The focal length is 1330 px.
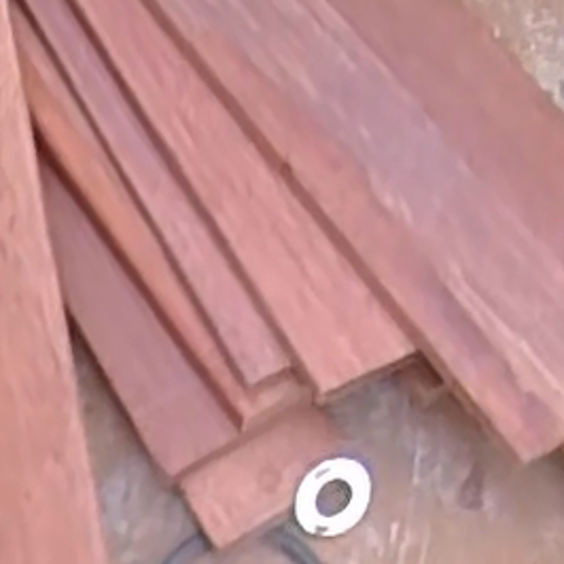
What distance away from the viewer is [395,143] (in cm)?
53.1

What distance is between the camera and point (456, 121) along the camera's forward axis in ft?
1.802

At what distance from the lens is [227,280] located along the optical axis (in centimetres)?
51.6

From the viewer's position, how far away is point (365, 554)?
528 mm

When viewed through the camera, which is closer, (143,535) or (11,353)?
(11,353)

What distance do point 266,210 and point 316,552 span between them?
0.133 meters

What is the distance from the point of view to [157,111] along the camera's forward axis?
21.67 inches

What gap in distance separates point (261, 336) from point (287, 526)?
77 millimetres

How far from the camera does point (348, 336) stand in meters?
0.504

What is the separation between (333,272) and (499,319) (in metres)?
0.065

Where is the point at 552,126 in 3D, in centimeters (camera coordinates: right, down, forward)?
(11.9, -6.9, 58.0)

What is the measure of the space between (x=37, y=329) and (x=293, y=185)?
0.115 meters

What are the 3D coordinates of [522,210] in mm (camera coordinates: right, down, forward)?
(96, -28, 528)

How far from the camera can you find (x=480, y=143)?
546 mm

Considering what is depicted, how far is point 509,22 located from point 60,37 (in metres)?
0.214

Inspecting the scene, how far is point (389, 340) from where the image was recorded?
502mm

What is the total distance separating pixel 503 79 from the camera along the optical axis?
59.2cm

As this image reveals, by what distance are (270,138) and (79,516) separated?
0.169 m

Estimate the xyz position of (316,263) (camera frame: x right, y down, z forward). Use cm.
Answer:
(1.4, -0.7, 51.5)

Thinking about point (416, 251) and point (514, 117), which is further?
point (514, 117)
